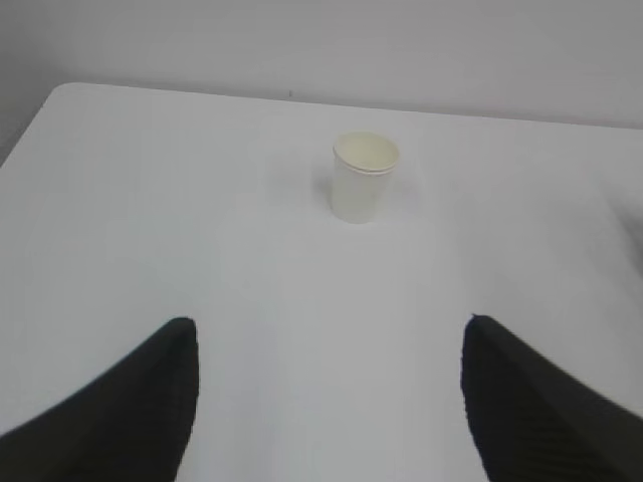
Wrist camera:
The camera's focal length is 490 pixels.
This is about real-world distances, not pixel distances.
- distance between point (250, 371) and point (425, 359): 15.5 centimeters
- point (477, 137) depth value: 73.4 centimeters
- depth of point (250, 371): 41.4 centimeters
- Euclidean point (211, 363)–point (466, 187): 39.5 centimeters
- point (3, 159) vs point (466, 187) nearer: Point (466, 187)
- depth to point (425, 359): 44.3 centimeters
